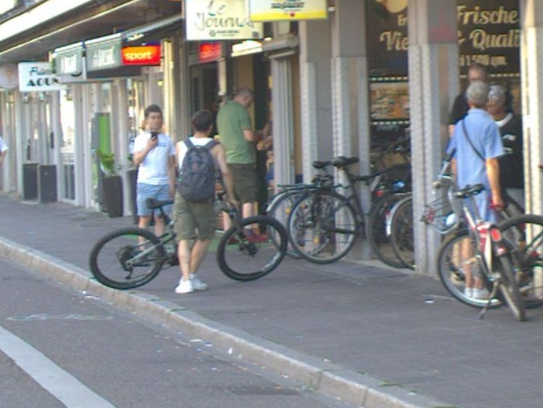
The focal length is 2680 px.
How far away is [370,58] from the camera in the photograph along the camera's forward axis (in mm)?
26793

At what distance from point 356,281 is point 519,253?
6.66m

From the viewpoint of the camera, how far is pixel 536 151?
73.5 ft

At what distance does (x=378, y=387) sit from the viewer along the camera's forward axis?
49.4 feet

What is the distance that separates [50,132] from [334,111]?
104 ft

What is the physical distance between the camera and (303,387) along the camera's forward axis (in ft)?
53.2

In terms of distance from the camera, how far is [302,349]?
18.2 metres

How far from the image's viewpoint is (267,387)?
16151 millimetres

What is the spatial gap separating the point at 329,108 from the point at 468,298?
9.45 meters

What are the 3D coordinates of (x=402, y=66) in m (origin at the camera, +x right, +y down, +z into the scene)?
(1.39, -1.45, 28.51)

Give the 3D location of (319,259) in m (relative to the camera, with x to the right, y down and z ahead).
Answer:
(0.49, 0.57, 27.71)

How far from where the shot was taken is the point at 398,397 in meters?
14.5

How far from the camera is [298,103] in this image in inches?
1186

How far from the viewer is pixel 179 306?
22.8m

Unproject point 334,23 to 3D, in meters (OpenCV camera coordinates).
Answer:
(0.63, -1.79, 26.83)

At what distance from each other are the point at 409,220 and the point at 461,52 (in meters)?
1.66

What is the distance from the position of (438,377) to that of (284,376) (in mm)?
1961
